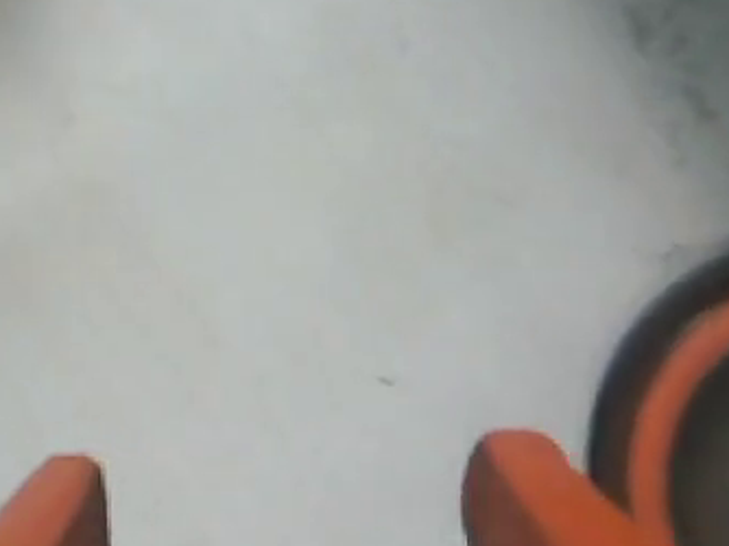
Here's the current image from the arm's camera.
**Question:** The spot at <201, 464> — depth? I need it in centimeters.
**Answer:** 20.8 centimeters

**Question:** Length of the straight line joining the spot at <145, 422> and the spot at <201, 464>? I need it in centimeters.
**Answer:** 1.4 centimeters

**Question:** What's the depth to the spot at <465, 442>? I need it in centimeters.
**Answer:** 20.5 centimeters

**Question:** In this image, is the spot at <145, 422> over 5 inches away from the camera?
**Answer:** yep

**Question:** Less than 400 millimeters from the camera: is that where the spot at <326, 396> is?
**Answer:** yep

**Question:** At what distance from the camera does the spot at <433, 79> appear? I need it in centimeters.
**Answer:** 20.2 centimeters

